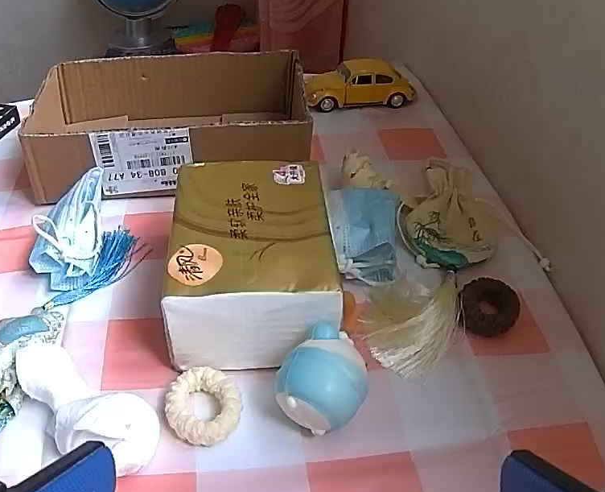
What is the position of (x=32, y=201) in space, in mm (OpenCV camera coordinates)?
(-228, -42, 471)

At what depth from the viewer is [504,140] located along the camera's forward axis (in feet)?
1.582

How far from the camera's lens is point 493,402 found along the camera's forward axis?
12.74 inches

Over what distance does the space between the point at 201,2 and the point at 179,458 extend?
1.264 m

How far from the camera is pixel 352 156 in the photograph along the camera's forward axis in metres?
0.471

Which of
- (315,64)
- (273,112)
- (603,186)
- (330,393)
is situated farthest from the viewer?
(315,64)

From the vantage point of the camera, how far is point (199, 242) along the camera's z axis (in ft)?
1.091

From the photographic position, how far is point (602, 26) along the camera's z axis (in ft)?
1.083

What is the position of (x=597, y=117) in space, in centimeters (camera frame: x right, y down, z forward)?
(18.9, -8.7, 34.9)

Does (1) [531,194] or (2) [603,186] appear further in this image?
(1) [531,194]

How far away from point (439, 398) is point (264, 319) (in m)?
0.109

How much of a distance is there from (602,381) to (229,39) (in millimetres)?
1081

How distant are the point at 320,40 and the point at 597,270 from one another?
0.787 metres

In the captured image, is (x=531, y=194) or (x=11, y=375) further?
(x=531, y=194)

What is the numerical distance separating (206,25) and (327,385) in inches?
46.39

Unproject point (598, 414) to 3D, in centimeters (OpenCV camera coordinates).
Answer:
(17.7, 9.7, 31.7)

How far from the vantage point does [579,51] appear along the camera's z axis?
0.360 metres

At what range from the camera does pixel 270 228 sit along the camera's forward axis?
345mm

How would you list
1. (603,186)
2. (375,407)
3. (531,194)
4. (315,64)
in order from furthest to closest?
(315,64) > (531,194) > (603,186) > (375,407)

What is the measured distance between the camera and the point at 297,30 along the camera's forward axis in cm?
100.0

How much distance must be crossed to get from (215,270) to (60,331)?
12.4 cm

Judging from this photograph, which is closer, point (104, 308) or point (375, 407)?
point (375, 407)

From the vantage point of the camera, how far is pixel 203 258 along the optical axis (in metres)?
0.323
